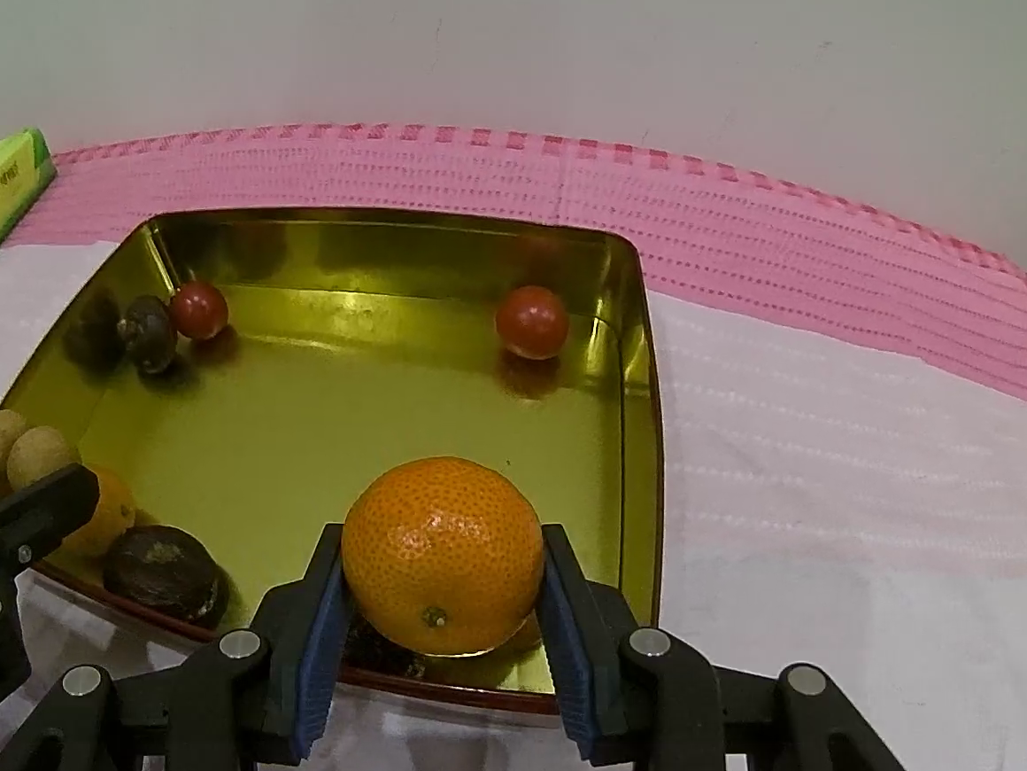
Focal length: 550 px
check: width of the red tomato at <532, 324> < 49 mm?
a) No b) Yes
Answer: b)
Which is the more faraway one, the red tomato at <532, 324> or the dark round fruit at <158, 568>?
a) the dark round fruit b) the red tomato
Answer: b)
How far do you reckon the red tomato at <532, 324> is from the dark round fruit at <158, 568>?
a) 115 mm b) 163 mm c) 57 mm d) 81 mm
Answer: b)
